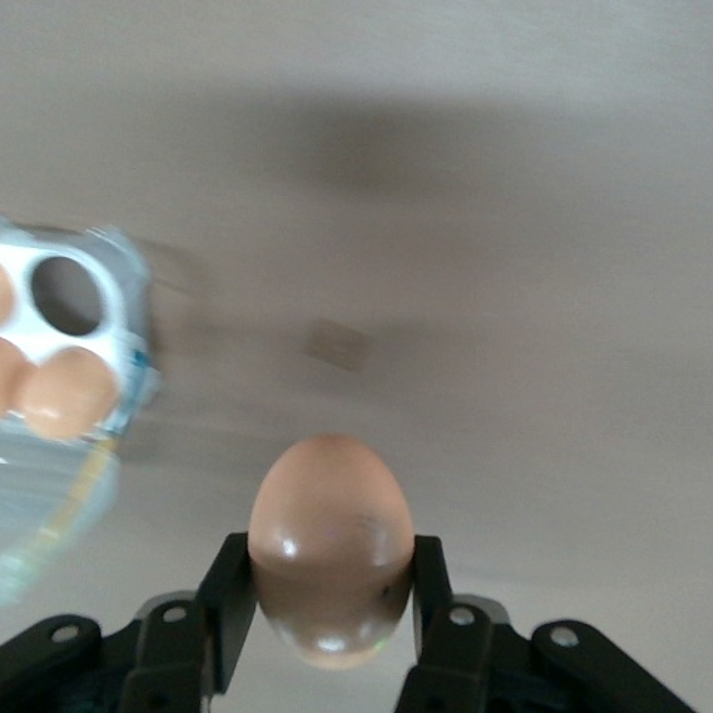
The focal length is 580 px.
How much is the width of the brown egg? A rough figure will do. Write numbers in words.
Answer:
forty millimetres
